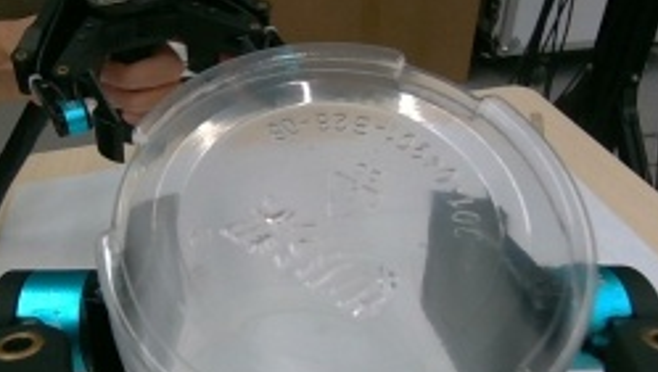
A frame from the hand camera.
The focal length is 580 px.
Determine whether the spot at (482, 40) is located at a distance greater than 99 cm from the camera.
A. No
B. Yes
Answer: B.
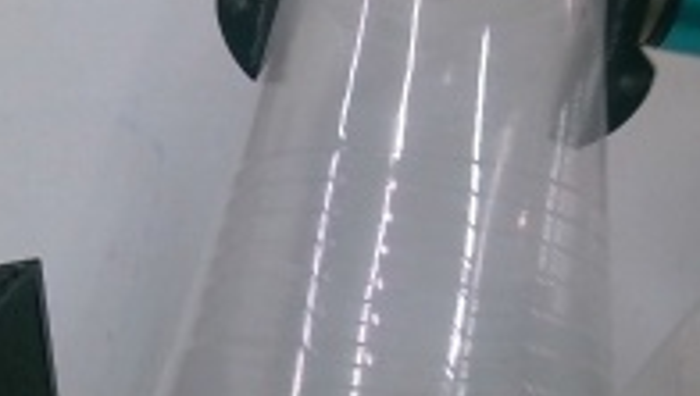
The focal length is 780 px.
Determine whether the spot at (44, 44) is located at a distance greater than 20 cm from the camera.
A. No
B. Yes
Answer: B.
